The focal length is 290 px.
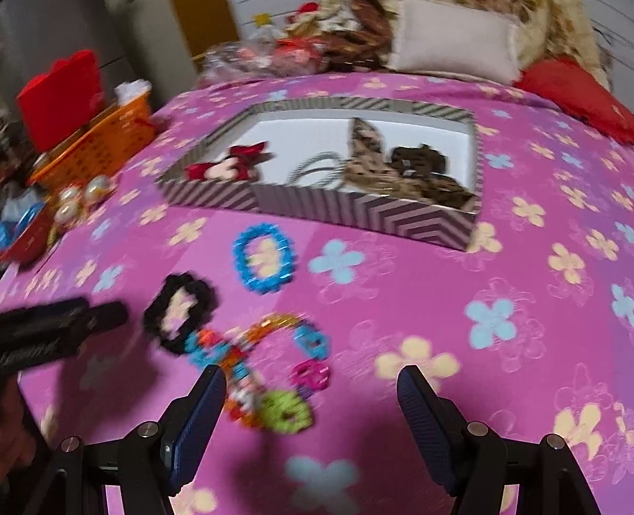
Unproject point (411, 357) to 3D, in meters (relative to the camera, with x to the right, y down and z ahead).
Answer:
(0.055, 0.056, 0.154)

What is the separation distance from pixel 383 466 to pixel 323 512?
3.9 centimetres

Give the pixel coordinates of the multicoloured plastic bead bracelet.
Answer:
(266, 370)

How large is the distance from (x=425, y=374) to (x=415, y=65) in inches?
35.22

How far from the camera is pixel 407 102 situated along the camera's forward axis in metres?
0.33

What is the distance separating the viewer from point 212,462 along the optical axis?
12.6 cm

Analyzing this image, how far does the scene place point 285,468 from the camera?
0.12 meters

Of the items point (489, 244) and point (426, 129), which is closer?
point (489, 244)

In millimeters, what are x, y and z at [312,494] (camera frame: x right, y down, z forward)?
(-1, 117, 110)

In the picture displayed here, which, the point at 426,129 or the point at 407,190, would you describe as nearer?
the point at 407,190

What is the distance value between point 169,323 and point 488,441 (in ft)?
0.71

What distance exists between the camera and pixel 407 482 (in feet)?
0.35

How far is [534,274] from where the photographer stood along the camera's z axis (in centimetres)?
17.4

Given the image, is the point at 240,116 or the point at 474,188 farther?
the point at 240,116

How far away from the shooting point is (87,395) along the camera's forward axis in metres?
0.16

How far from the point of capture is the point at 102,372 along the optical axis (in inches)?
6.98

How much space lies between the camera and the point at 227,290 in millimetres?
212

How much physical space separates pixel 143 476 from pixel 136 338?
0.18m
